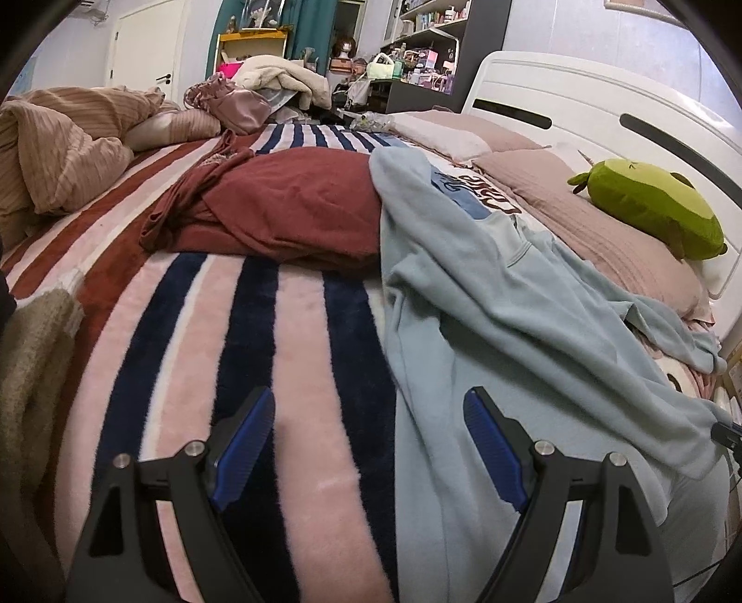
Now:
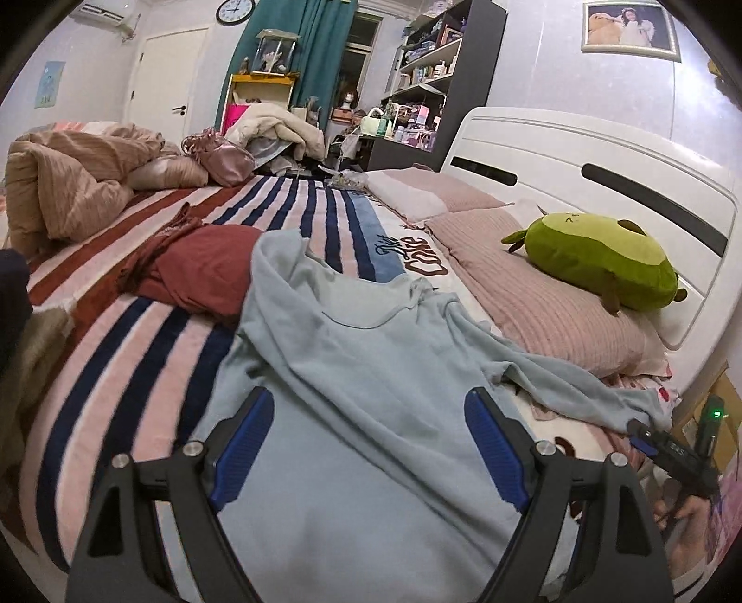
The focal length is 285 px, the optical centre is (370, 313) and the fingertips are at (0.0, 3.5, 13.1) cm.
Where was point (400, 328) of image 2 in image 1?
[538, 265]
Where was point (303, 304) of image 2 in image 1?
[479, 228]
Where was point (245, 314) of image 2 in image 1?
[385, 252]
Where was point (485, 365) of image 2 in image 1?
[611, 304]
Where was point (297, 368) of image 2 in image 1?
[502, 314]
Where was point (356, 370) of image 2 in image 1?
[554, 309]
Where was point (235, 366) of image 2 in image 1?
[407, 328]
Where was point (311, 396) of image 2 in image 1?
[526, 348]
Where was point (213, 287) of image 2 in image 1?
[319, 218]
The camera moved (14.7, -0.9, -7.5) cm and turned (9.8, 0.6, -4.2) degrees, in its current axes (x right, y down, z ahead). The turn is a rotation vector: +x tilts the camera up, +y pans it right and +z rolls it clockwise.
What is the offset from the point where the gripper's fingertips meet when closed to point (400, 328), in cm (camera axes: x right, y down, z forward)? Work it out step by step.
Match in image 1: (538, 265)
Lens distortion: too large to triangulate
Estimated depth: about 35.9 cm
Right of the camera: about 3.9 cm
Down from the camera: about 1.8 cm
Offset = (right, down, depth) - fingertips = (3.9, 1.8, 35.9) - (0.0, 3.5, 13.1) = (3.9, -1.7, 22.8) cm
Between the fingers? no
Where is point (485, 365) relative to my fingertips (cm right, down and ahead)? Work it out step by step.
Match in image 1: (611, 304)
Lens distortion: too large to triangulate
Estimated depth: about 33.1 cm
Right of the camera: about 14.5 cm
Down from the camera: about 6.4 cm
Offset = (right, down, depth) - fingertips = (14.5, 6.4, 33.1) - (0.0, 3.5, 13.1) = (14.5, 2.9, 20.0) cm
Between the fingers? no
